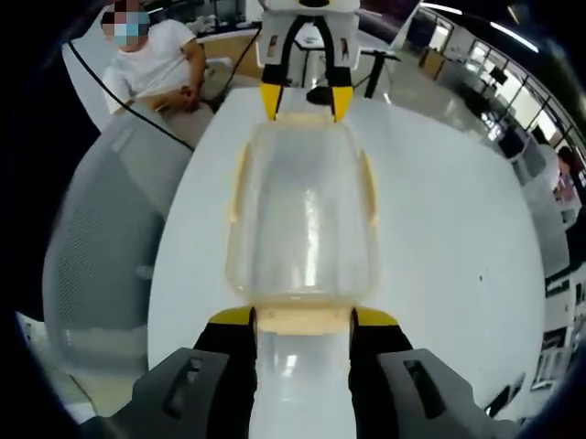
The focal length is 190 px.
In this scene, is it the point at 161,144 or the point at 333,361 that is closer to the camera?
the point at 333,361

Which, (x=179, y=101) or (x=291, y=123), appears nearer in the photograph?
(x=291, y=123)

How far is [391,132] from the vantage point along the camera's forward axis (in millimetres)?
383

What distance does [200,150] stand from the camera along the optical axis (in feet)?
1.07

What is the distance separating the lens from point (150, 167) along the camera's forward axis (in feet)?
0.85

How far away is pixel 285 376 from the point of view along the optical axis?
18.7cm

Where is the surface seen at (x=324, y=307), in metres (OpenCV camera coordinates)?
(0.015, 0.055, 0.116)

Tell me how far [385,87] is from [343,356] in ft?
8.62

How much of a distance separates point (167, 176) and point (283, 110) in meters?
0.28

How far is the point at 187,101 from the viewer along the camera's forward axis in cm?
54.0

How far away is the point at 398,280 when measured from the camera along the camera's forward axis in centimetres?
24.6

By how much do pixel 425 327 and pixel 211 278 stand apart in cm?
31.9

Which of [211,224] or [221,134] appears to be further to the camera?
[221,134]

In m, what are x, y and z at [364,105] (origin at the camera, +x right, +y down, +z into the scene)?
(0.168, -0.309, 0.424)

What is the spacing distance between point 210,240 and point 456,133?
0.77m

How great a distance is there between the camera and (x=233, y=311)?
3.79 inches

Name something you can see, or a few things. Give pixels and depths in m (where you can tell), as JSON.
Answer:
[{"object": "seated person", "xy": [150, 64]}, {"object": "container", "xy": [303, 215]}, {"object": "bench", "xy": [458, 239], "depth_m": 0.280}]

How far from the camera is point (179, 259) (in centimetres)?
24.0
